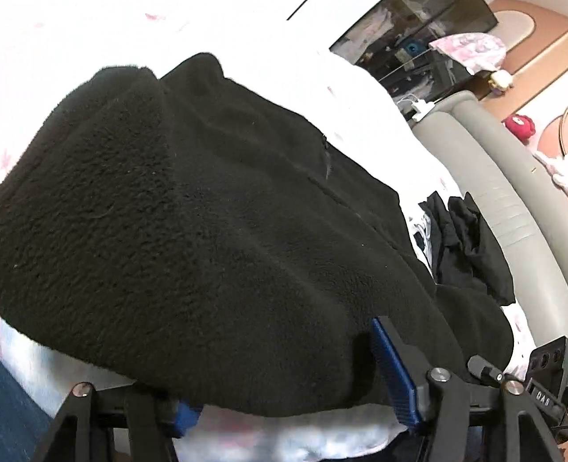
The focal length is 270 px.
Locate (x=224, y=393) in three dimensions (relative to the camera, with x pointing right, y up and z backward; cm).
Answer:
(-1.8, -4.8, -7.0)

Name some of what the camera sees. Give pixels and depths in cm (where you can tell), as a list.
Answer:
- smaller crumpled black garment [466, 245]: 48.9 cm
- thick black fleece jacket [197, 231]

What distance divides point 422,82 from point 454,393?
2.46 m

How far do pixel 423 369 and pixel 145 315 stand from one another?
8.6 cm

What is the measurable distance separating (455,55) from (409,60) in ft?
1.50

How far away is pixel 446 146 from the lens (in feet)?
4.06

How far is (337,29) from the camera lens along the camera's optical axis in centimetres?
157.0

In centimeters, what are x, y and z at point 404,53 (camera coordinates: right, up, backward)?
(93.1, 144.6, -169.7)

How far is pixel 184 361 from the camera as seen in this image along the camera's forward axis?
67 millimetres

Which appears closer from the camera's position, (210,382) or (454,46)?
(210,382)

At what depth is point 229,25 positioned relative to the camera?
1.825 ft

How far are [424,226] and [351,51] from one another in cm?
183.4

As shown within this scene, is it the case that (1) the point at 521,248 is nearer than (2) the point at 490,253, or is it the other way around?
(2) the point at 490,253

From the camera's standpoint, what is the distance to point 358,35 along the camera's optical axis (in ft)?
5.39

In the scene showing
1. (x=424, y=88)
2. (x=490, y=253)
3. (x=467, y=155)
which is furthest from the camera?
(x=424, y=88)

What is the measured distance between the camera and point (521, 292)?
73.1 cm

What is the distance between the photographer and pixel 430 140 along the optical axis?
1.32m

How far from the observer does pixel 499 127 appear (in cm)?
106.0
